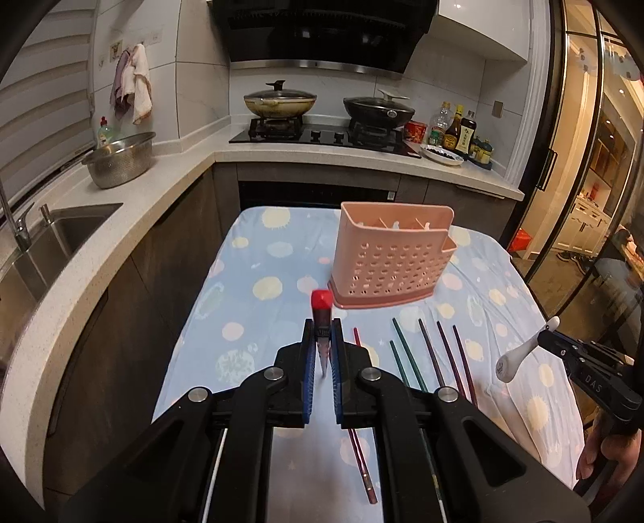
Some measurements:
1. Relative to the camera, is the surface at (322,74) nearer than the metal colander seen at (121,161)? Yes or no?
no
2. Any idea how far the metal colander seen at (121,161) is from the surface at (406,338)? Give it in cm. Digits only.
82.5
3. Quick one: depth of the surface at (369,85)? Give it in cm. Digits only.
106.5
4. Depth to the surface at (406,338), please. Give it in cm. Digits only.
33.6
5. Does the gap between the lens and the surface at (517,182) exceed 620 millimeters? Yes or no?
yes
